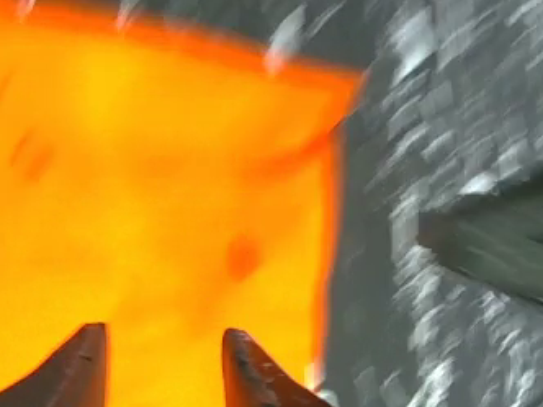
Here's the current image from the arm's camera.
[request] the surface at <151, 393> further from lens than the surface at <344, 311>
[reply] No.
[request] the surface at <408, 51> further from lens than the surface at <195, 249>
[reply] Yes.
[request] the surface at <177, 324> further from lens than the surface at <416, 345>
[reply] No.
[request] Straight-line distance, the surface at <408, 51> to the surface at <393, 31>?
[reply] 20 mm.
